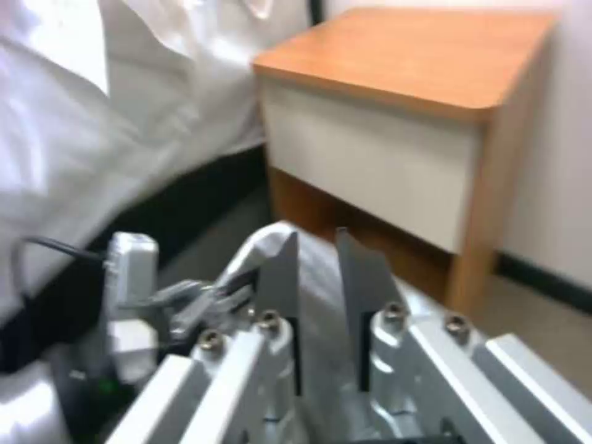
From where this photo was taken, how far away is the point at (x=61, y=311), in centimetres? It's about 45.9 centimetres away.
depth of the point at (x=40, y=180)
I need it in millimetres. Estimated at 373 millimetres.
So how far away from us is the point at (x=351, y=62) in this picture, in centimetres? The camera is 46.9 centimetres from the point at (x=351, y=62).
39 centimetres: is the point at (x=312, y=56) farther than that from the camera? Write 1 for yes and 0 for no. 1
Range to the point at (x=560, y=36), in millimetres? 508 millimetres or so.
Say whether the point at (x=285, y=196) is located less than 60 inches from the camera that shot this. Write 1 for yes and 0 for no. 1
